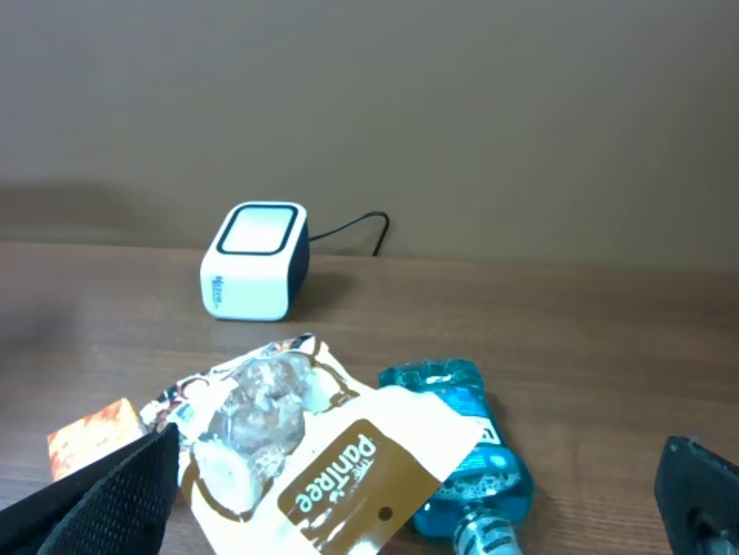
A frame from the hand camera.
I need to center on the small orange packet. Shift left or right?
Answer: left
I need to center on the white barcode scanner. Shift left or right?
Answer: left
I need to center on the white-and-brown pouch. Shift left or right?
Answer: left
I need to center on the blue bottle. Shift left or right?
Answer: right
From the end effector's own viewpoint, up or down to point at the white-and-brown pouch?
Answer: down
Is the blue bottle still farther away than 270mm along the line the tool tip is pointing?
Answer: no
